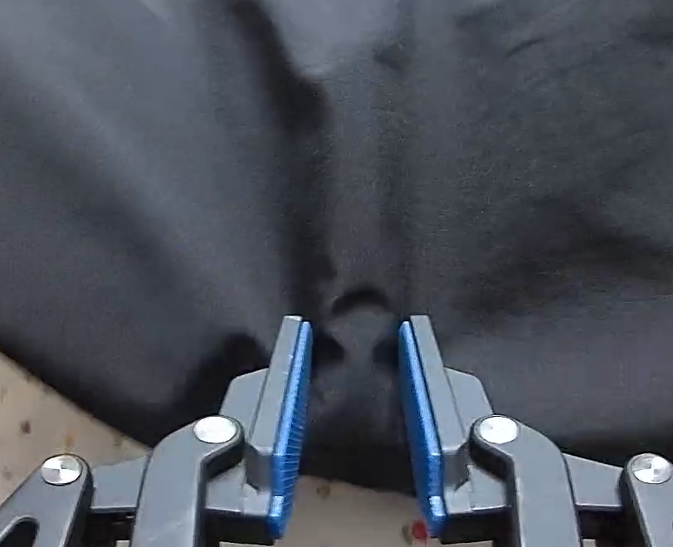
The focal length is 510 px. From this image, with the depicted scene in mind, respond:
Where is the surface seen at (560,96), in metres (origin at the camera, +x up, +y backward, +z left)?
(0.046, -0.121, -0.060)

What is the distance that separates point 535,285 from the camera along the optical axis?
11.4 cm

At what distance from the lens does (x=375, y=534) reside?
12.1 cm

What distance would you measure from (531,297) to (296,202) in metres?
0.064

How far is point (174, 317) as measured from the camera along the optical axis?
0.117 m

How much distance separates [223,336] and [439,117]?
81 mm

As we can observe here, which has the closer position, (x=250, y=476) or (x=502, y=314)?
(x=250, y=476)

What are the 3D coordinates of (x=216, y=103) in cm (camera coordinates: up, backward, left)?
(4.9, -14.0, 3.5)

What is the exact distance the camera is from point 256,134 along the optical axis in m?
0.139

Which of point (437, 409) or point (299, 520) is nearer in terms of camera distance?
point (437, 409)

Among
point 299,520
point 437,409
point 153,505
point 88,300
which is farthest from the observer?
point 299,520

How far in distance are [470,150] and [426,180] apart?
1.4cm

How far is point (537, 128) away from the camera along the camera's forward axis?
0.122m

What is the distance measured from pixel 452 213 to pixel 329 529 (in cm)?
8.9

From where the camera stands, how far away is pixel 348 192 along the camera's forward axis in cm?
13.2

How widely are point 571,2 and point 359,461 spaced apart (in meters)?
0.140

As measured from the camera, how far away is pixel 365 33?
14.8 centimetres

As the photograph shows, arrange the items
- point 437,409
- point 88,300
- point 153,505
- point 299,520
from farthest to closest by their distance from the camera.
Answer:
point 299,520 → point 88,300 → point 437,409 → point 153,505

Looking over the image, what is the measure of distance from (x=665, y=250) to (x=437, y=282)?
55mm

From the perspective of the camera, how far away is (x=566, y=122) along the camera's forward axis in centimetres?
11.8

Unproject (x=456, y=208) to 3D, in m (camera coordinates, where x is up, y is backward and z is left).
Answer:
(0.016, -0.126, -0.030)

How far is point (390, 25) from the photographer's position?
0.147 metres

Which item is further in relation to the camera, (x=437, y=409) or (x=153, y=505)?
(x=437, y=409)
